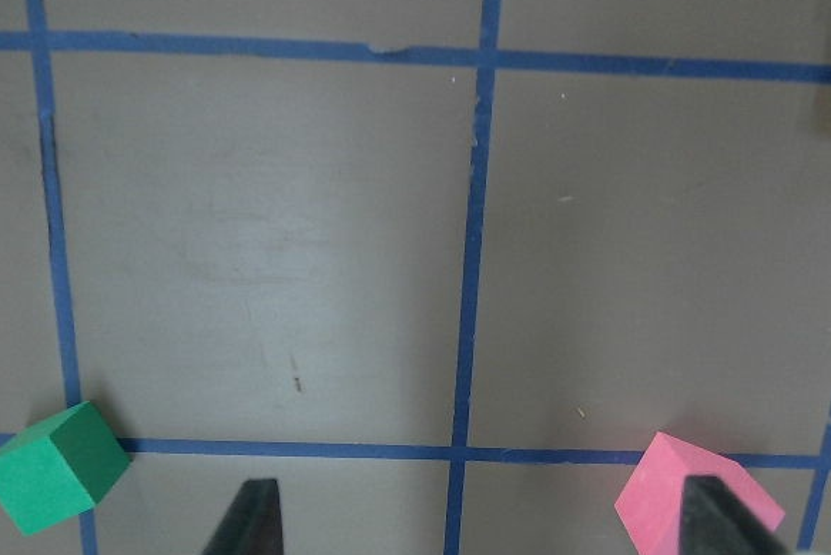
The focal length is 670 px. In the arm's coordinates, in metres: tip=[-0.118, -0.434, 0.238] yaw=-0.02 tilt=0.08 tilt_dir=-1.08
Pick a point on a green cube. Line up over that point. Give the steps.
Green cube: at (47, 475)
Spot straight below the gripper: (443, 283)
Gap right in the picture ≈ -0.223 m
Gap up in the picture ≈ -0.092 m
Picture right, in the arm's axes = (cos(yaw), sin(yaw)) = (cos(-0.02), sin(-0.02)) = (1.000, -0.020)
Picture up, in the arm's axes = (-sin(yaw), cos(yaw)) = (0.020, 1.000)
Move = gap right × picture right + gap up × picture up = -0.223 × (1.000, -0.020) + (-0.092) × (0.020, 1.000) = (-0.225, -0.088) m
New position = tip + move = (-0.118, -0.434) + (-0.225, -0.088) = (-0.343, -0.522) m
Length of the move = √((-0.225)² + (-0.088)²) = 0.242 m
Lined up to begin with (within 0.02 m)? 0.242 ≥ 0.02, so no
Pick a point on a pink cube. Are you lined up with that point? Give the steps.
Pink cube: at (646, 504)
Spot straight below the gripper: (443, 283)
Gap right in the picture ≈ 0.118 m
Gap up in the picture ≈ -0.132 m
Picture right, in the arm's axes = (cos(yaw), sin(yaw)) = (cos(-0.02), sin(-0.02)) = (1.000, -0.020)
Picture up, in the arm's axes = (-sin(yaw), cos(yaw)) = (0.020, 1.000)
Move = gap right × picture right + gap up × picture up = 0.118 × (1.000, -0.020) + (-0.132) × (0.020, 1.000) = (0.115, -0.134) m
New position = tip + move = (-0.118, -0.434) + (0.115, -0.134) = (-0.003, -0.568) m
Length of the move = √(0.115² + (-0.134)²) = 0.177 m
Lined up (within 0.02 m)? 0.177 ≥ 0.02, so no
